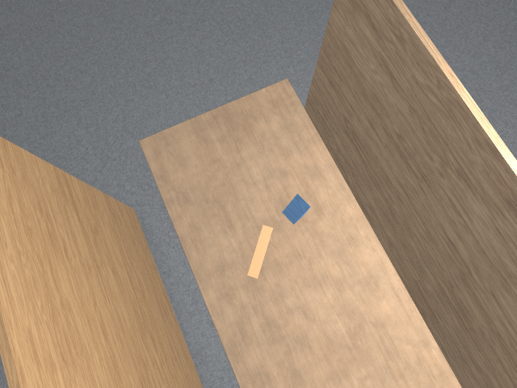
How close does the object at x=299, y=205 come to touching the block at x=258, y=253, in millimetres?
71
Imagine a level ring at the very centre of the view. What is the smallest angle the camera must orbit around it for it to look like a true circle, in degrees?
14
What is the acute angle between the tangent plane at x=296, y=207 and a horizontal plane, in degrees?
63
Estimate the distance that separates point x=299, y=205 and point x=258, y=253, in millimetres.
200
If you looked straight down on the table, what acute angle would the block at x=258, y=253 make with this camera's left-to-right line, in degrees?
73
